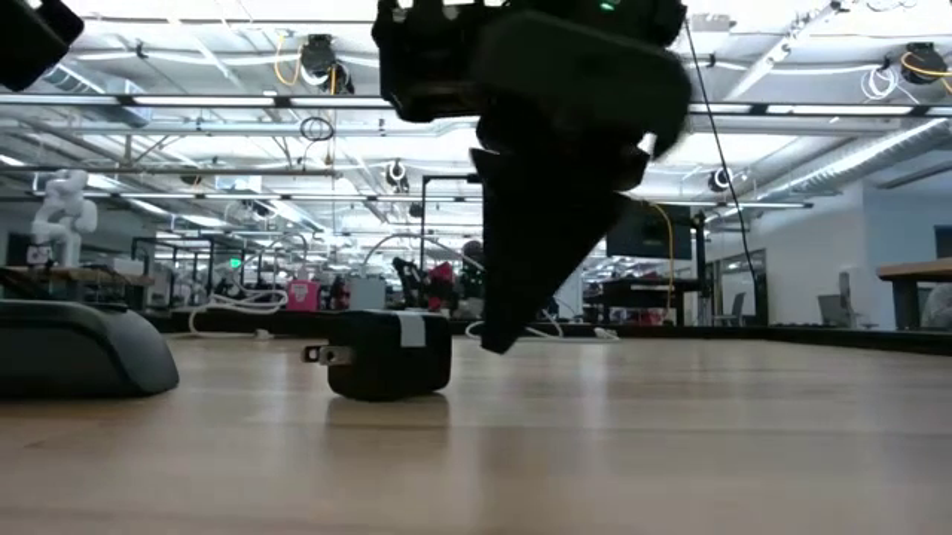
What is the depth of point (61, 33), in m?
0.278
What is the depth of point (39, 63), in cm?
27.5
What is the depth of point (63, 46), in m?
0.280
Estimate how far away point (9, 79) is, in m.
0.265
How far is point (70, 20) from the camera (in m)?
0.279
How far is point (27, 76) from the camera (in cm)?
27.4
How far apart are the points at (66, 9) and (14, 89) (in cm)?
5.5
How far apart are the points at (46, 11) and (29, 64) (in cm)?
3.3
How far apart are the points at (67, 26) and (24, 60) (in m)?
0.030
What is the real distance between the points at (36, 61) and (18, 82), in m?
0.016
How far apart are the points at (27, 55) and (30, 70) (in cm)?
0.9
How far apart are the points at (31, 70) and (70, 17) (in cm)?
3.8
